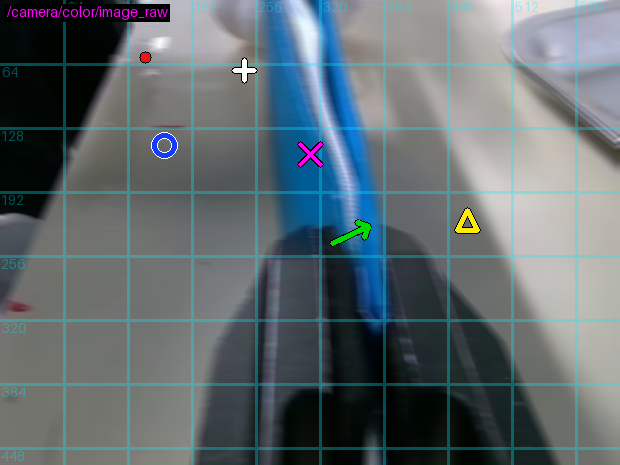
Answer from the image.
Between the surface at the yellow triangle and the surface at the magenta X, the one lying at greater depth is the surface at the yellow triangle.
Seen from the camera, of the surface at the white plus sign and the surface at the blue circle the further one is the surface at the white plus sign.
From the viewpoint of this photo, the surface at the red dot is 29cm away.
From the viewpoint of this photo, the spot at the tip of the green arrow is 8cm away.
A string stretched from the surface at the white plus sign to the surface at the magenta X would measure 19cm.
